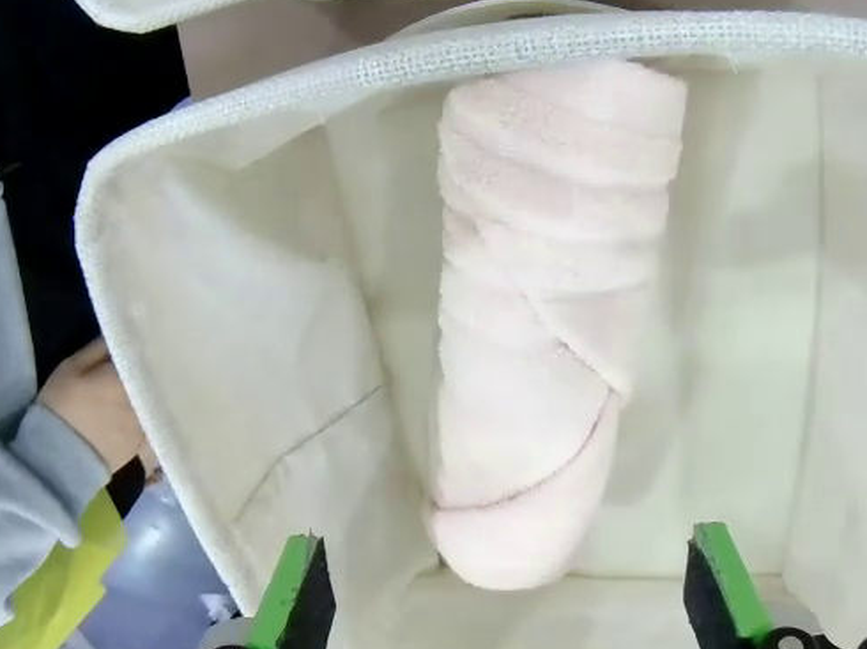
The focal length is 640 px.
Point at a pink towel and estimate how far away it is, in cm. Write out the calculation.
Pixel: (542, 322)
Edges: (438, 314), (644, 334)
Span in the image = √((644 − 438)² + (334 − 314)²) = 207 px
True span ≈ 7.1 cm
Depth = focal length × true span ÷ span in the image = 640 × 7.1 ÷ 207 = 22.0 cm
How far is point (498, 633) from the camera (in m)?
0.32
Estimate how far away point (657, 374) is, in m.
0.27
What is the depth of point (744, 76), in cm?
20.6
